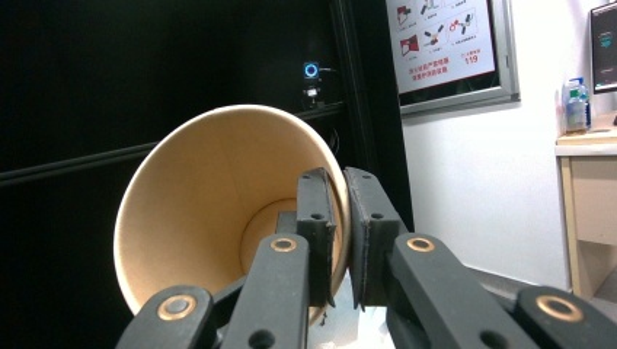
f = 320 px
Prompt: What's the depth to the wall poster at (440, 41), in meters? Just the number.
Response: 1.398

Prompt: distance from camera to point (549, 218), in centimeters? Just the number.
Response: 127.4

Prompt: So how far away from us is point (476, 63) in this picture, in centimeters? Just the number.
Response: 130.7

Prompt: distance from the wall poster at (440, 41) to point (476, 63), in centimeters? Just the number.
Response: 19.4

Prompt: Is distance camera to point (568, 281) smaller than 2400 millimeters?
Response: yes

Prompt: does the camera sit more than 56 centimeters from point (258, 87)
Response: yes

